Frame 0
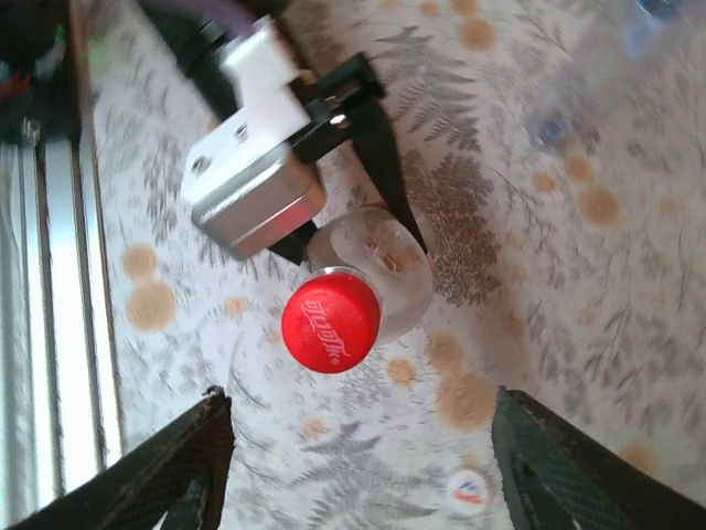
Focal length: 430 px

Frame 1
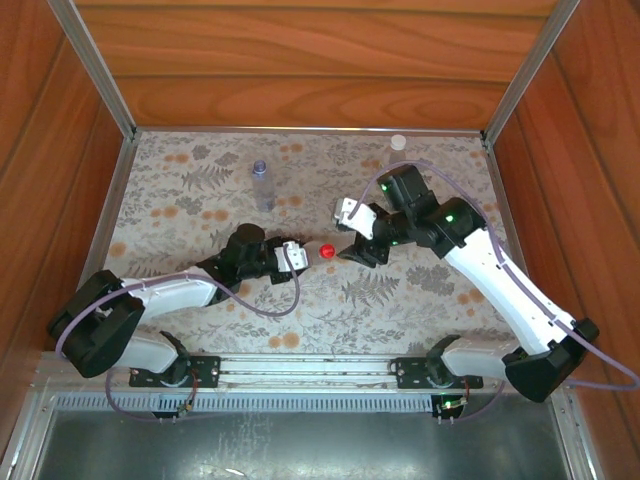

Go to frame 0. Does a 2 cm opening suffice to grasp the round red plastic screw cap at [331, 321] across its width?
No.
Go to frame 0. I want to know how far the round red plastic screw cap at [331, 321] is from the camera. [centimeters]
12.9 cm.
